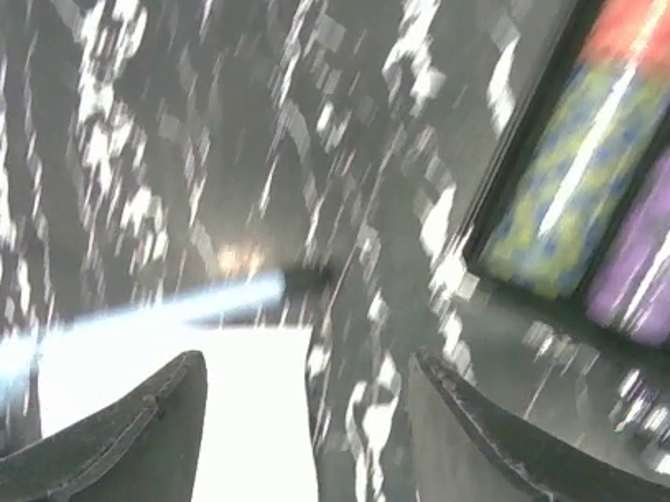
Input: Using depth, how far is the point at column 496, row 167 from the point at column 60, row 43? No need to be exact. Don't use digits.
Output: Thirty-one centimetres
Input: Using depth, how far is the point at column 130, row 478 from the point at column 101, row 369? No need to be exact. Don't use digits.
Output: Thirty-six centimetres
Input: Using depth, how far is the point at column 140, row 13 from the point at column 69, row 303? No need to be exact. Don't use digits.
Output: Nineteen centimetres
Input: What's the z-distance of the point at column 580, row 461 from the camera? No need to be exact. Don't use digits.
Output: Eight centimetres
